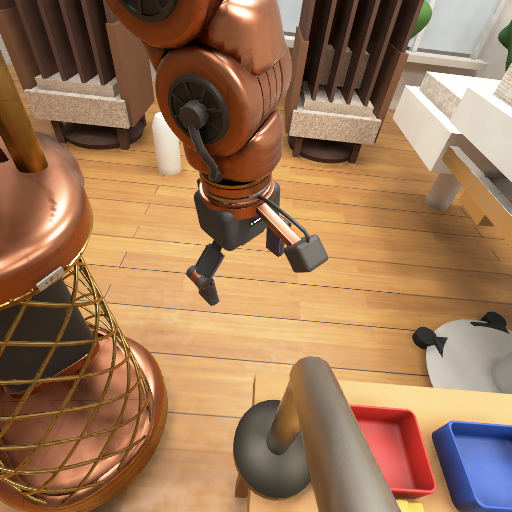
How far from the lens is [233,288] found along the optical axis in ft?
5.483

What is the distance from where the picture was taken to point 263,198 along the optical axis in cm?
25.8

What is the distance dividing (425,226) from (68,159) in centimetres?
227.6

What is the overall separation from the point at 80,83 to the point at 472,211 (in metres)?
2.687

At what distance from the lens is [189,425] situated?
1.181 m

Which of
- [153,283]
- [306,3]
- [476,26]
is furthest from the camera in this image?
[476,26]

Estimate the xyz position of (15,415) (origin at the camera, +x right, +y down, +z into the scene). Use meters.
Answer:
(-0.492, 0.326, 0.630)

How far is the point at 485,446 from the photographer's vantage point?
0.429 metres

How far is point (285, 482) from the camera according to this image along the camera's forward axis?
36.0 centimetres

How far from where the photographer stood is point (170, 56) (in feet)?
0.579

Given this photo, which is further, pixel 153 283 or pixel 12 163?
pixel 153 283

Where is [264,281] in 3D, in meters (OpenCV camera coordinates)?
(0.048, 0.143, 1.727)

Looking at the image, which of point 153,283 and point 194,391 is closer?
point 194,391

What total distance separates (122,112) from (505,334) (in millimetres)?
2808

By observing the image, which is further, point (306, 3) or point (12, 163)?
point (306, 3)

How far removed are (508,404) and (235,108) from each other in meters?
0.593

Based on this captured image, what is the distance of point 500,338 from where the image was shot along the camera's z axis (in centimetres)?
151.7

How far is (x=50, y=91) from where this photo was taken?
2286mm

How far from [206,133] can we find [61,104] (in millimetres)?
2751

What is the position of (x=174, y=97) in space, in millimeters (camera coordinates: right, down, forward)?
(-50, -98, 191)

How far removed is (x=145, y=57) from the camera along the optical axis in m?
2.546

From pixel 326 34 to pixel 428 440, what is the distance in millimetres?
2502

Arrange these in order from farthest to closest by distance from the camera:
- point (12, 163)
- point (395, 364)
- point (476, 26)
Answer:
1. point (476, 26)
2. point (395, 364)
3. point (12, 163)
